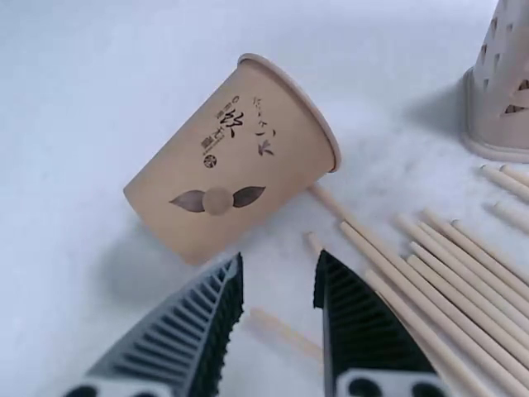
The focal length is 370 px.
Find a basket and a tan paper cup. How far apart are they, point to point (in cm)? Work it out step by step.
Basket: at (500, 91), depth ≈ 15.3 cm
Tan paper cup: at (231, 158), depth ≈ 14.1 cm
Difference across the image ≈ 11.2 cm
Depth difference = 15.3 − 14.1 = 1.2 cm
Straight-line distance = √(difference across the image² + depth difference²) = √(11.2² + 1.2²) = 11.3 cm
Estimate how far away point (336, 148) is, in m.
0.152
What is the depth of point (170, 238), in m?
0.143
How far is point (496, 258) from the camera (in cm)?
16.0
